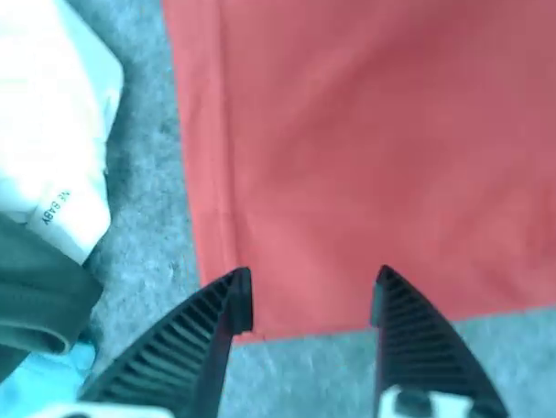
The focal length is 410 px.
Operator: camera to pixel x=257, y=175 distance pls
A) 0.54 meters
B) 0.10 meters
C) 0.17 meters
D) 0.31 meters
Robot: C
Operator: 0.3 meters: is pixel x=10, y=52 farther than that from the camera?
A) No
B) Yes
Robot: A
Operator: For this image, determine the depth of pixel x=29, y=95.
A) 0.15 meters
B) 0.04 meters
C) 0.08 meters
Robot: A
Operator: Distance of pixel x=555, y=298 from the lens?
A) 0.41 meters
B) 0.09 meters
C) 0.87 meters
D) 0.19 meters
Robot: D
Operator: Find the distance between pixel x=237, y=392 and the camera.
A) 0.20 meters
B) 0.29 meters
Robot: A
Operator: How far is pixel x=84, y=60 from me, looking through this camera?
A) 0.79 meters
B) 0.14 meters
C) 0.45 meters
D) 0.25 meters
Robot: B
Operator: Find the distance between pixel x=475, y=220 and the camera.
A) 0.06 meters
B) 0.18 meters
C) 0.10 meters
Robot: B
